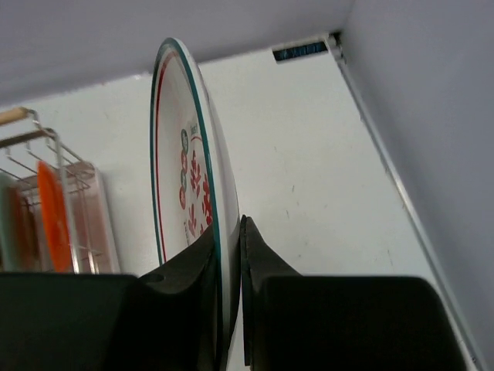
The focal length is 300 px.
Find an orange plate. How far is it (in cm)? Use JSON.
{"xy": [54, 214], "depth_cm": 33.0}
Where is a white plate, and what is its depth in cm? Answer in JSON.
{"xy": [194, 193], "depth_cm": 20.7}
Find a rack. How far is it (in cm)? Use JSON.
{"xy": [93, 253], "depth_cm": 43.1}
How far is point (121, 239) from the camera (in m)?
0.481
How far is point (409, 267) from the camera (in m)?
0.470
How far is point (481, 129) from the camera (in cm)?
37.8
